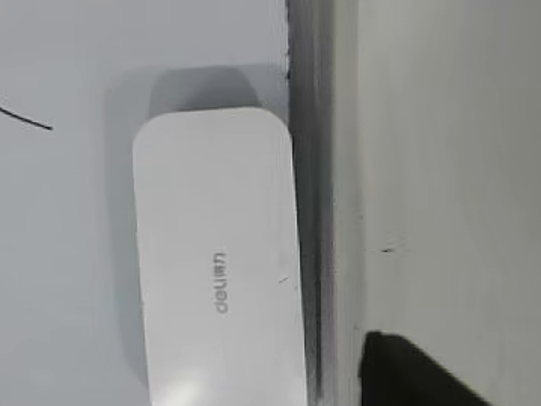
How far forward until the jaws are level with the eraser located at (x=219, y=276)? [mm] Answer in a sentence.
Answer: The forward offset of the eraser located at (x=219, y=276) from the gripper's fingertips along the gripper's pointing direction is 138 mm.
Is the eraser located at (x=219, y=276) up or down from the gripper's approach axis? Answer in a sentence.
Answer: In the gripper's frame, the vertical direction toward the eraser located at (x=219, y=276) is down.
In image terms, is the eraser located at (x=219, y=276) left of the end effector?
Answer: no
